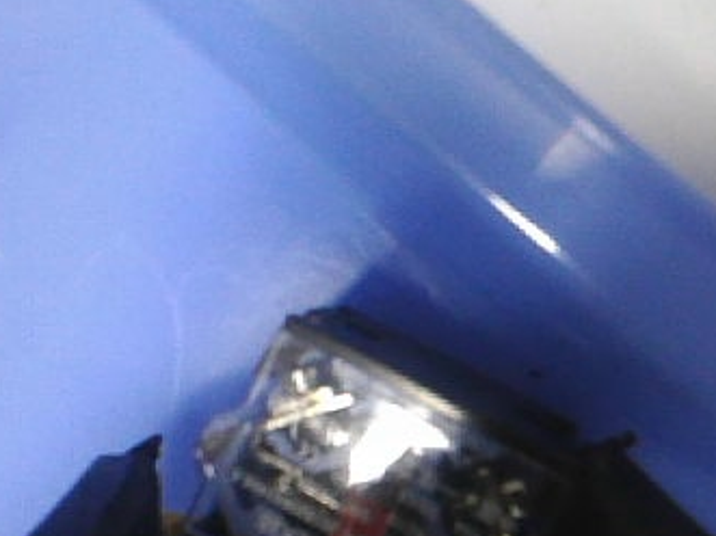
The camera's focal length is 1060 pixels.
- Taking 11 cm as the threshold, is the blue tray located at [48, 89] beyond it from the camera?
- Yep
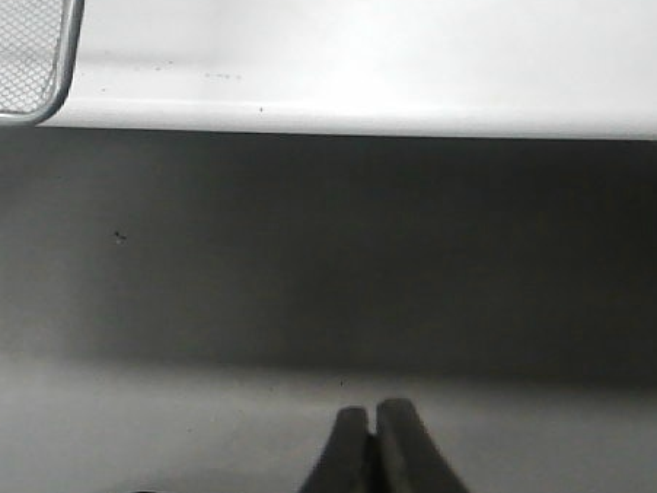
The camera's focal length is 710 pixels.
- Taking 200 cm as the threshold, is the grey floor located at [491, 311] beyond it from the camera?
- Nope
